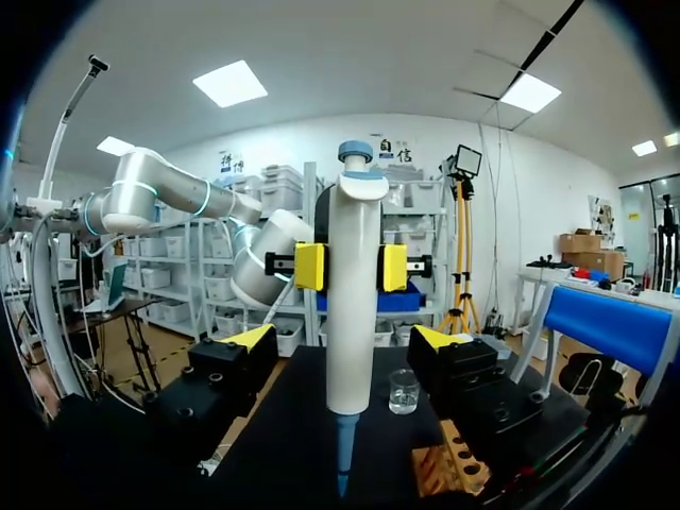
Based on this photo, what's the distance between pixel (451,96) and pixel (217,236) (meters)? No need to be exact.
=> My estimate is 2.83 meters.
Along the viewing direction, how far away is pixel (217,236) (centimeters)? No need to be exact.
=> Depth: 197 centimeters.
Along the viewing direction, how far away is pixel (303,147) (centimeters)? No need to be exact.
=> Close to 237 centimeters.
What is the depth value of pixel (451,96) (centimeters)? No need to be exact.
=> Roughly 178 centimeters.
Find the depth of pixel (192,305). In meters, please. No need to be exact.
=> It's about 1.97 meters away.
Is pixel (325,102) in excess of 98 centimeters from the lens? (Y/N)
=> Y
